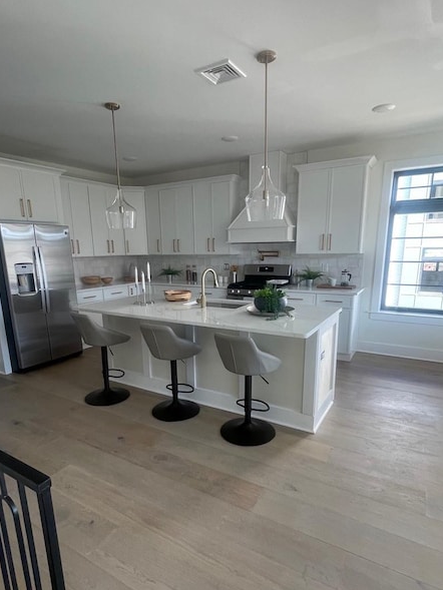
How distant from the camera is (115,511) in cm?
191

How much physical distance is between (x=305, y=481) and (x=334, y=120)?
11.7 ft

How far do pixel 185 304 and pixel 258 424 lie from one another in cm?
145

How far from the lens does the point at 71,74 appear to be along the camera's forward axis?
2678 mm

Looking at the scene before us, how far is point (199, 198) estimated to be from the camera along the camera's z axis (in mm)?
5687

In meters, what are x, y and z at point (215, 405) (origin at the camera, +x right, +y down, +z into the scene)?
(-0.06, 1.09, 3.23)

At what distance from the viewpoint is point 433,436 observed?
2707mm

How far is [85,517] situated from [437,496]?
7.06ft

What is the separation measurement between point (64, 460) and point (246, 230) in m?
3.88

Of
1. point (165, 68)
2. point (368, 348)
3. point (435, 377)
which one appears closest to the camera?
point (165, 68)

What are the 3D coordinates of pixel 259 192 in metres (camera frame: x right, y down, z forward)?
(0.26, -0.70, 2.53)

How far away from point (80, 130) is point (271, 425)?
3.65 meters

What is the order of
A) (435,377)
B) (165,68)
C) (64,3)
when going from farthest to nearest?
(435,377) → (165,68) → (64,3)

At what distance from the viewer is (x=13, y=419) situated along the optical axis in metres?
2.99

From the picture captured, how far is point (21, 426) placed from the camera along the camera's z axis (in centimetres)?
287

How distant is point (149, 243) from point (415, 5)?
4962 mm

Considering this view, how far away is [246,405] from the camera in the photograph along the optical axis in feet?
9.00

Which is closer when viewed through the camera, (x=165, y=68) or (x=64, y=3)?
(x=64, y=3)

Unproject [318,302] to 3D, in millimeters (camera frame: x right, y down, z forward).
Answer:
(1282, 128, 4593)

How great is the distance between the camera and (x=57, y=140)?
4.24m

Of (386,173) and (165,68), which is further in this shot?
(386,173)

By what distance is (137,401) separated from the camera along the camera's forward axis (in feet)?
11.0
